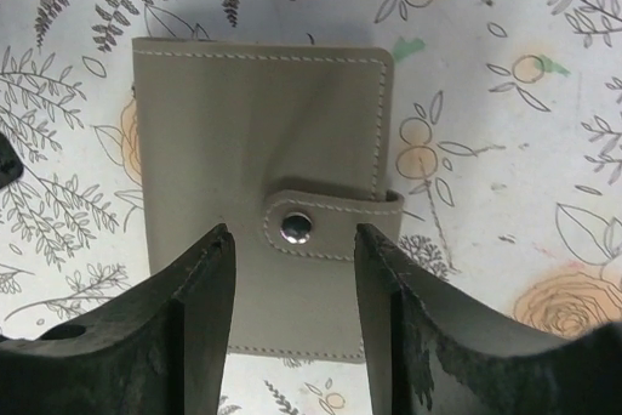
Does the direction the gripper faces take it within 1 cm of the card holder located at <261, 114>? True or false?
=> false
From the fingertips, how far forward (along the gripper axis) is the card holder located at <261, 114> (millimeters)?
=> 26 mm
